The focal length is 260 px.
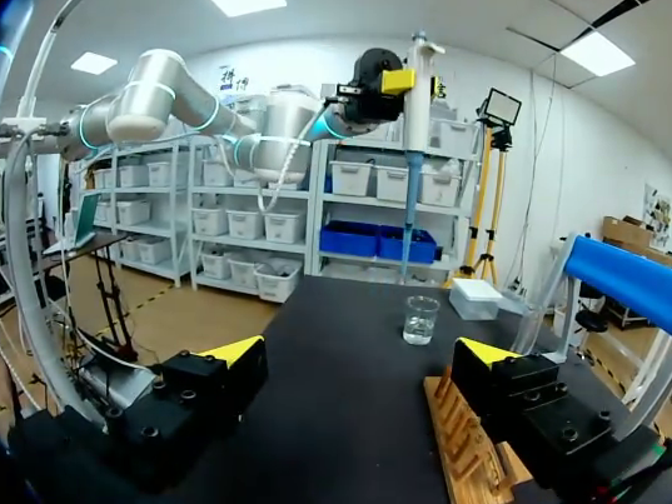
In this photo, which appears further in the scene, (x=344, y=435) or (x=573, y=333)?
(x=573, y=333)

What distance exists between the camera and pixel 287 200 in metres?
2.380

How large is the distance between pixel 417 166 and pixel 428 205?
5.337 ft

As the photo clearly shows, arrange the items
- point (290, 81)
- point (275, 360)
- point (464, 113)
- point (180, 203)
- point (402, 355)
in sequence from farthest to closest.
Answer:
point (180, 203)
point (290, 81)
point (464, 113)
point (402, 355)
point (275, 360)

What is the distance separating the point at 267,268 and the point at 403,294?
1616mm

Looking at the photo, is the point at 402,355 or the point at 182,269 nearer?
the point at 402,355

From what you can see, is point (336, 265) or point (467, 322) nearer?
point (467, 322)

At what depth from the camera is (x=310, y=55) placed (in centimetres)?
210.8

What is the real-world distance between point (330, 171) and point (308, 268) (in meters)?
0.755

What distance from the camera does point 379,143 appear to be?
5.655 feet

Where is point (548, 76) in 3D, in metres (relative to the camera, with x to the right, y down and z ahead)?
(2.257, -1.936, 1.672)

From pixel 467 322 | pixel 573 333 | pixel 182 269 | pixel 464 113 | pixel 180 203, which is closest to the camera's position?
pixel 467 322

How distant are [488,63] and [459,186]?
1464 millimetres

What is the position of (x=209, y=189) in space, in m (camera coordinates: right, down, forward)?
(-1.088, -0.523, 2.032)

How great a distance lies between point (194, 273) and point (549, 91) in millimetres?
4173

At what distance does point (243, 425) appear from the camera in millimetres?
272

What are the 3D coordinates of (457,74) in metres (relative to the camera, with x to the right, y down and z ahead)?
(1.133, -1.737, 1.939)

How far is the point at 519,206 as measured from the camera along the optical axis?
214.5 cm

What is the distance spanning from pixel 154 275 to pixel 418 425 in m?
3.065

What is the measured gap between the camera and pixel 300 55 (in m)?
2.120

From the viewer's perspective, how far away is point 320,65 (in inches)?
83.59

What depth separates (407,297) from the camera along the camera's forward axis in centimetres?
71.0

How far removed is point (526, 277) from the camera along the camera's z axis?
230.0 cm
